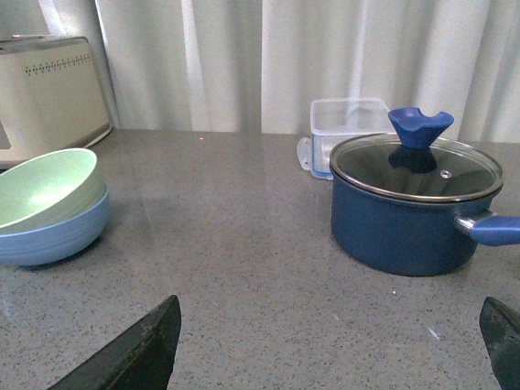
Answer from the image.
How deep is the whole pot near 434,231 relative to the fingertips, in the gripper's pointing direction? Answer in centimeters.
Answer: 19.4 cm.
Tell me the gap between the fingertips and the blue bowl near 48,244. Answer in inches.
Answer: 13.1 in.
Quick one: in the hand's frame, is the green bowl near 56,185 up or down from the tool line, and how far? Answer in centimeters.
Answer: 10.0 cm down.
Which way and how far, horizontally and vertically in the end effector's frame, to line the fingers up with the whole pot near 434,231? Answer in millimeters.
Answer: 113 mm right and 93 mm down.
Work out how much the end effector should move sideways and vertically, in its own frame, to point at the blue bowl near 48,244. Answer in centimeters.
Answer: 23.6 cm left and 11.5 cm down.
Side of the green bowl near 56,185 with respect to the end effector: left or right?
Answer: Left.
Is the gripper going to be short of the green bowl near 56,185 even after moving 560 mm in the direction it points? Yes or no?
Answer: No.
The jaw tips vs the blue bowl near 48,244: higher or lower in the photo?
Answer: Lower.
